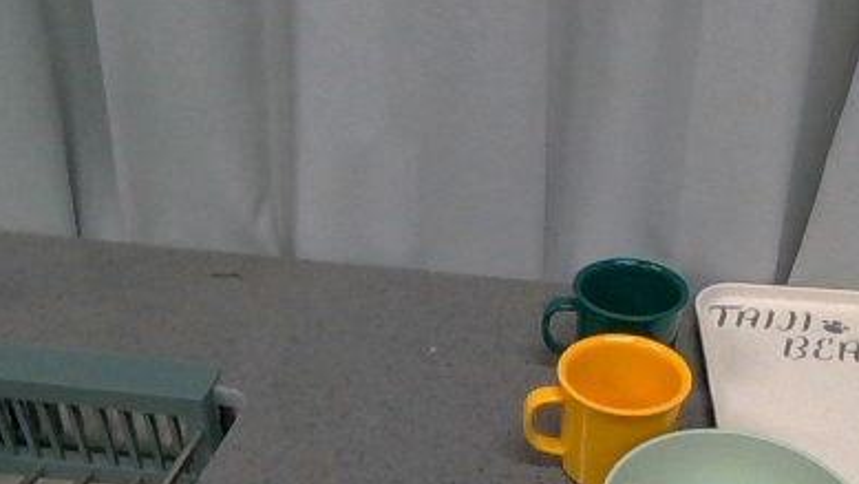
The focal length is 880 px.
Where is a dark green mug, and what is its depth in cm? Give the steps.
Position in the image: (621, 295)
Edge pixels: (546, 309), (687, 297)
Size in pixels = √((687 − 546)² + (309 − 297)²) = 142 px
True size ≈ 9.5 cm
Depth = focal length × true size / size in pixels = 880 × 9.5 / 142 = 58.9 cm
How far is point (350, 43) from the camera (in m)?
0.63
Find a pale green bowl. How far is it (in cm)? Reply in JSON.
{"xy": [745, 478], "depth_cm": 48.1}
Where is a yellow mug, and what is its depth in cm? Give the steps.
Position in the image: (628, 383)
Edge pixels: (562, 458), (658, 343)
Size in pixels = √((658 − 562)² + (458 − 343)²) = 150 px
True size ≈ 9.0 cm
Depth = focal length × true size / size in pixels = 880 × 9.0 / 150 = 52.8 cm
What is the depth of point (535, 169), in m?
0.67
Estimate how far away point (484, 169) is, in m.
0.68
